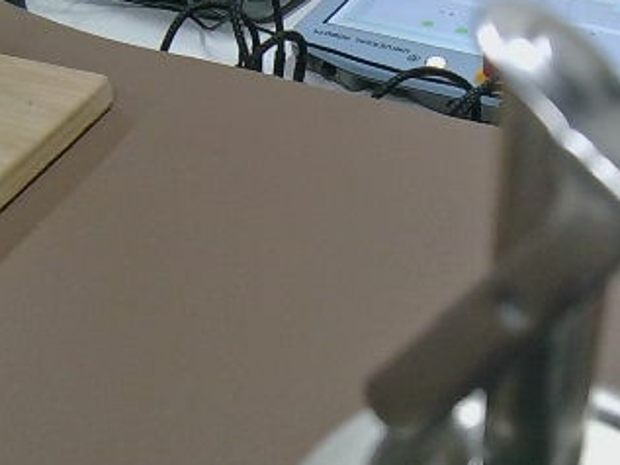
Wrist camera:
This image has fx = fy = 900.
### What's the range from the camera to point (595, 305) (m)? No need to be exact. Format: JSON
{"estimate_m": 0.13}

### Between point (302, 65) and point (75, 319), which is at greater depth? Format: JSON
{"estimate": "point (302, 65)"}

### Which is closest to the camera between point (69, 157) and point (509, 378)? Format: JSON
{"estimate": "point (509, 378)"}

